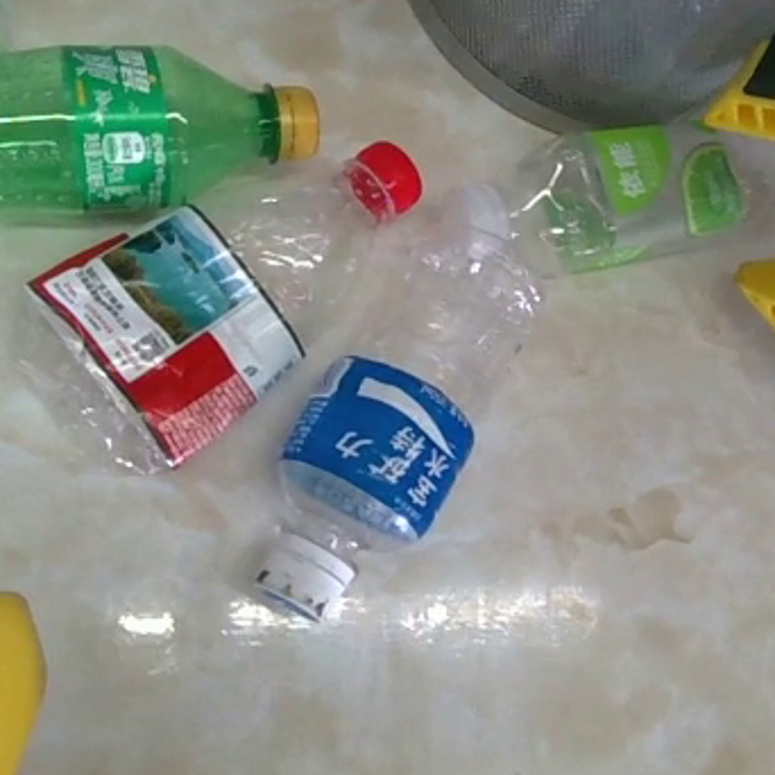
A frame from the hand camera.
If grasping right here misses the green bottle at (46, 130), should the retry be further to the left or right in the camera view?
Left.
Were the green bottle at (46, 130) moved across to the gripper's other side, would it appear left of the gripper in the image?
No.
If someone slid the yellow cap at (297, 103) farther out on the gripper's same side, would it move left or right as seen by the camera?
Left.
